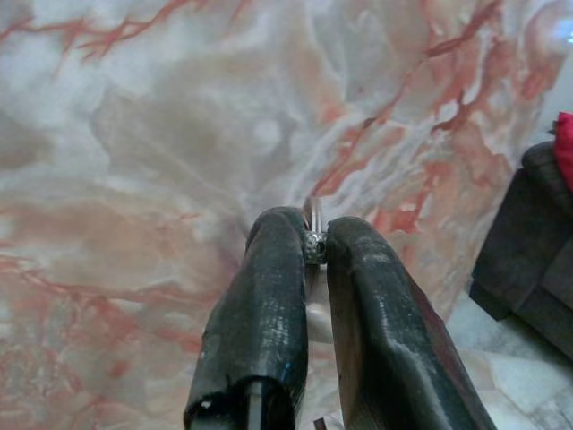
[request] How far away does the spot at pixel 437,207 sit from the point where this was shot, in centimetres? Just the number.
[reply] 44.5
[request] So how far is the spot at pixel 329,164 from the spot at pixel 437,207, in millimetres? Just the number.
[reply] 192
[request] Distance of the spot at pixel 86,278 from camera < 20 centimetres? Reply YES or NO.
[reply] NO.
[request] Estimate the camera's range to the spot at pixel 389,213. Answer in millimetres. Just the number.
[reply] 409
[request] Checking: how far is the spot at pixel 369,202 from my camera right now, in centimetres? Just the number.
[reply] 38.3
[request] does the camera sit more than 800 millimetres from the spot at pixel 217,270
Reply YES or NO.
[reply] NO.
